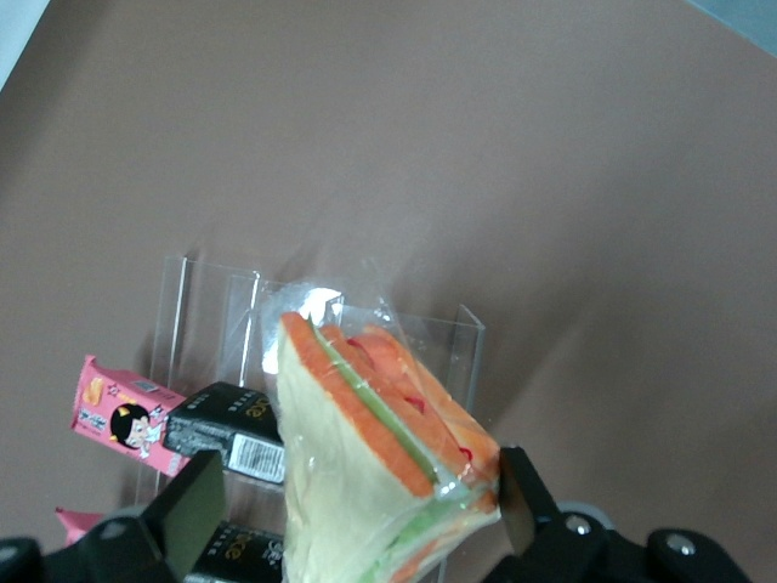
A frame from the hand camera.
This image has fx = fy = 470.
distance from fingertips to the pink snack packet at pixel (123, 407) (cm): 26.4
